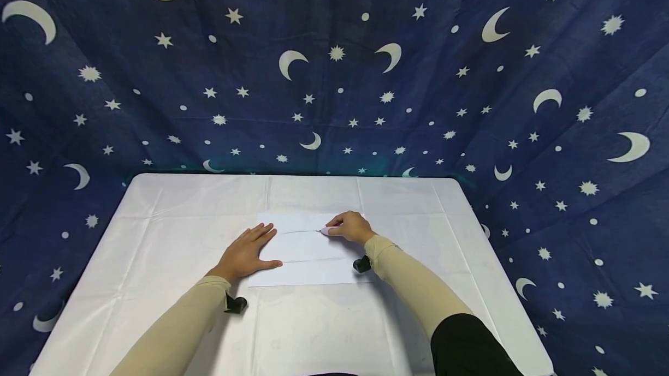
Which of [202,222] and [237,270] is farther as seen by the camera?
[202,222]

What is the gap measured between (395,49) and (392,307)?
63.8 cm

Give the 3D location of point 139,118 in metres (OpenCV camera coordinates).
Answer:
(-0.469, -0.185, 0.620)

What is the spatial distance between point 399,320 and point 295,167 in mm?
540

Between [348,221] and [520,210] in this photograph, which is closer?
[348,221]

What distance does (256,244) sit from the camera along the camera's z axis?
0.614m

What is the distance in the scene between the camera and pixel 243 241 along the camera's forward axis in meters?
0.612

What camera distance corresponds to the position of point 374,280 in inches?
24.55

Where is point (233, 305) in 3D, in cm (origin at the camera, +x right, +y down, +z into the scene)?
(-19.6, 25.6, 49.8)

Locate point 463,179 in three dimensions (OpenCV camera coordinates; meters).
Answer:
(0.471, -0.036, 0.929)

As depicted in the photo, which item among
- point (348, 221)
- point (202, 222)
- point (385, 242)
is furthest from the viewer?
point (202, 222)

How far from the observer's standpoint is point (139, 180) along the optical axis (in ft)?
2.391

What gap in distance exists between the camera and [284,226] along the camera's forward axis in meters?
0.680

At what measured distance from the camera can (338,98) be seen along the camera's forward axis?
0.636 m

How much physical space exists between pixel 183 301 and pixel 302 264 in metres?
0.267

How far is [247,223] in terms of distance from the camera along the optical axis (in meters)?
0.675

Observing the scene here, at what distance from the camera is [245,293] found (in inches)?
22.26

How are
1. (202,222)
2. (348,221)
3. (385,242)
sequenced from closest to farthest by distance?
(385,242) → (348,221) → (202,222)

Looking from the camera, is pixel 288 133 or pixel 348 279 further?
pixel 288 133

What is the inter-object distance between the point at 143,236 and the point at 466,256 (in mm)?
836

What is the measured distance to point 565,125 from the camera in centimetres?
57.0

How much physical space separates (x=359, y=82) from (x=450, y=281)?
596 mm

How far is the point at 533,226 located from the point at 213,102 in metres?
0.879
